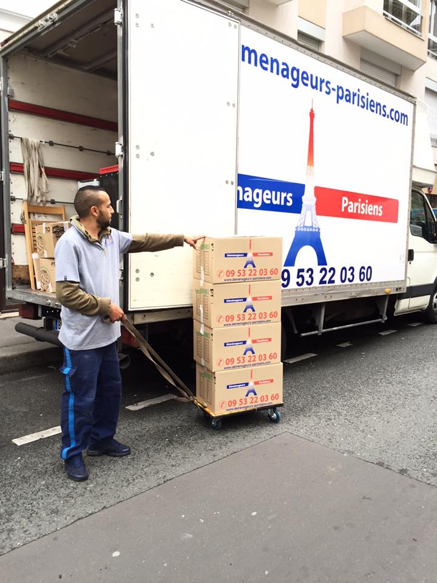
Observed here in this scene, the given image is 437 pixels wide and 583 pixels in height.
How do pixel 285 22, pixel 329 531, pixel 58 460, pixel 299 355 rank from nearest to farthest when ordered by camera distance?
pixel 329 531 < pixel 58 460 < pixel 299 355 < pixel 285 22

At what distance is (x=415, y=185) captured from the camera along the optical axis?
717cm

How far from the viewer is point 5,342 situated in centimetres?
608

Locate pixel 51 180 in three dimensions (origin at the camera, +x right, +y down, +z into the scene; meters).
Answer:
(-1.77, -1.18, 5.29)

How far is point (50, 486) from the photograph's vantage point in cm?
308

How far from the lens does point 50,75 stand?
5.21 meters

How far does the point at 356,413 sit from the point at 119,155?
2.91m

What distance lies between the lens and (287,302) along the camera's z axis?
498 centimetres

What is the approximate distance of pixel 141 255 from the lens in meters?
3.85

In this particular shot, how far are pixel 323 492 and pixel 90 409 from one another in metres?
1.53

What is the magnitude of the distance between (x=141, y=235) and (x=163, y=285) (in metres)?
0.56

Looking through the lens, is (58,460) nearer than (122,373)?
Yes

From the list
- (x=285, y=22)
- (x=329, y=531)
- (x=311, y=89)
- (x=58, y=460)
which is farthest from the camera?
(x=285, y=22)

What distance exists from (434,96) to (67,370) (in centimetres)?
1953

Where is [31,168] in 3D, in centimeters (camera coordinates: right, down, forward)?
(-188, -124, 504)

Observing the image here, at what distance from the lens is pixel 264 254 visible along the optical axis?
3.96 m

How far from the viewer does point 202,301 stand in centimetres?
393

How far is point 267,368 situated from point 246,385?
22cm

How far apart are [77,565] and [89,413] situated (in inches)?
39.2

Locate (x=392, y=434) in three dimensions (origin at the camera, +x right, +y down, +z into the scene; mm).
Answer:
(1363, 1120, 3914)

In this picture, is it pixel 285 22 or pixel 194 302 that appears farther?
pixel 285 22

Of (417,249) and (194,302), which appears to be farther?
(417,249)

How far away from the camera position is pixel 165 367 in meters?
3.84
